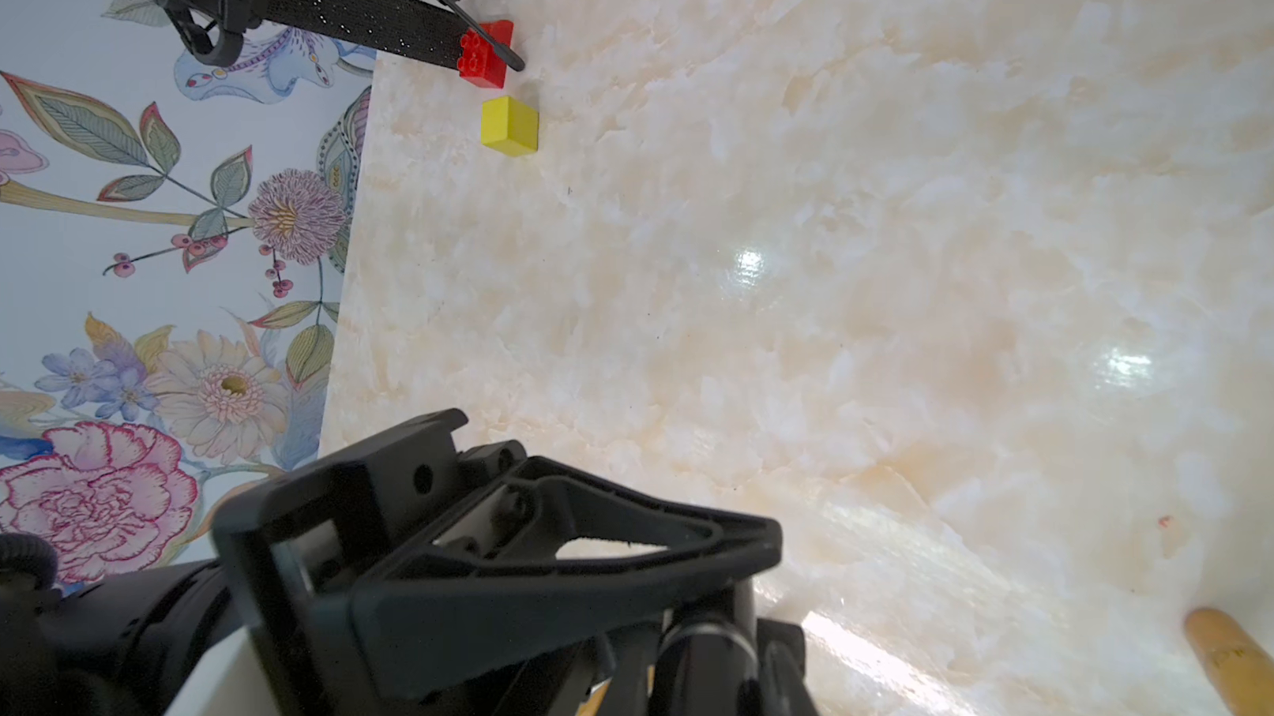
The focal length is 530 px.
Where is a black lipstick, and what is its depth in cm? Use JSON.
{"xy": [705, 651], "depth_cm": 8.9}
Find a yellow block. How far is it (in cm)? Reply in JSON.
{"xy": [511, 125], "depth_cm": 38.5}
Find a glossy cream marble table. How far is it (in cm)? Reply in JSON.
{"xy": [866, 296], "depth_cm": 27.8}
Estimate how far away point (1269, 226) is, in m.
0.199
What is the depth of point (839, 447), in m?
0.285
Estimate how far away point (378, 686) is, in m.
0.096
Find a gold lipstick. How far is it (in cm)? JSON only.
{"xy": [1252, 682], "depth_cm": 16.4}
